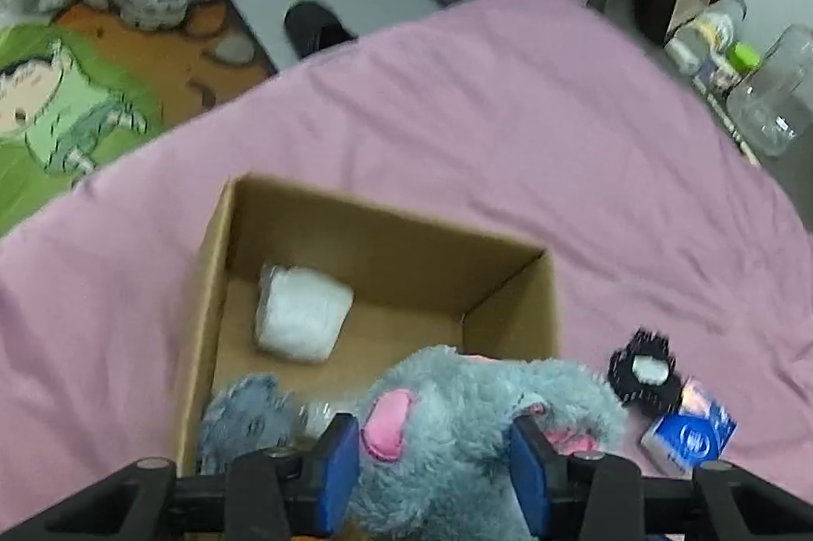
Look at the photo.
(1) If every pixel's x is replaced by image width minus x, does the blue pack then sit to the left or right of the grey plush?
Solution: left
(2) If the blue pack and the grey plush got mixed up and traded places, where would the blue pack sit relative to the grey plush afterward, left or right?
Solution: left
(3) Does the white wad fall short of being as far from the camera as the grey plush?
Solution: no
